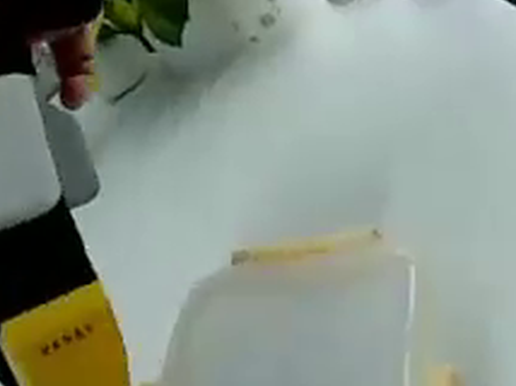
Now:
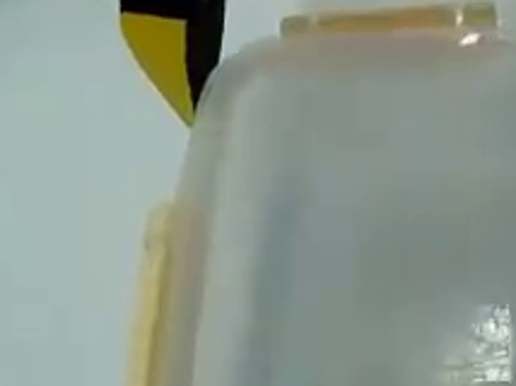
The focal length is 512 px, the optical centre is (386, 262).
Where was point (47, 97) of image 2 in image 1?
hidden
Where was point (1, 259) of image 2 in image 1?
out of view
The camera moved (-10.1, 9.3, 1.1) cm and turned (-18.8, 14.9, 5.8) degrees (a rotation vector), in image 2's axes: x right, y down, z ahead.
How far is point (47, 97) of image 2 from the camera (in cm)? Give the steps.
In image 1: hidden, so can't triangulate
Depth by eye ≈ 26.2 cm
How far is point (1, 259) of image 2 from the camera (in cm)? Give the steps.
In image 1: out of view, so can't triangulate
Depth by eye ≈ 22.7 cm
